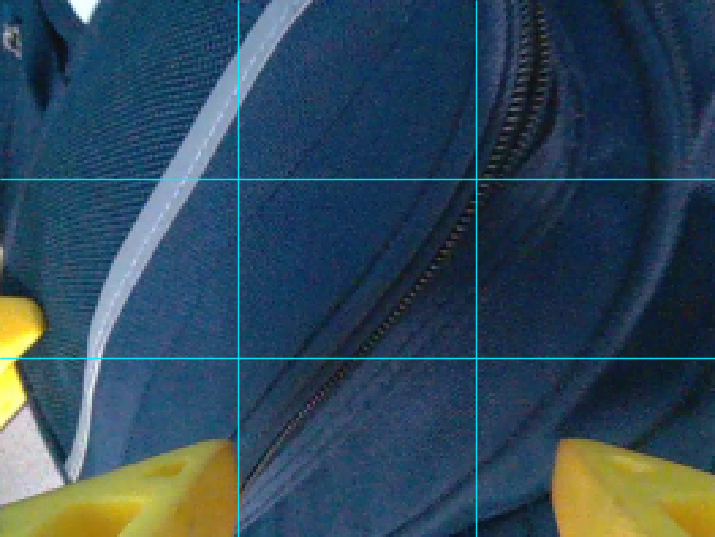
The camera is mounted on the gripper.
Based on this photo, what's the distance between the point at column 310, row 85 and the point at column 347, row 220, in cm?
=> 3.1
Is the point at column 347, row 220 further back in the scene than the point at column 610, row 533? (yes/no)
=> Yes.
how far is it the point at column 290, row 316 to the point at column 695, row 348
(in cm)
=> 9.5
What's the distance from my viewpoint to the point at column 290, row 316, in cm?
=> 12.9
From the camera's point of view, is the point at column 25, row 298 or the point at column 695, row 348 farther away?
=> point at column 25, row 298
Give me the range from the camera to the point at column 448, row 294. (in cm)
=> 11.8
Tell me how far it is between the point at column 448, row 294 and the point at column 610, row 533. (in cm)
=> 5.9
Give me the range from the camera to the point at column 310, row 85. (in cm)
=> 11.8
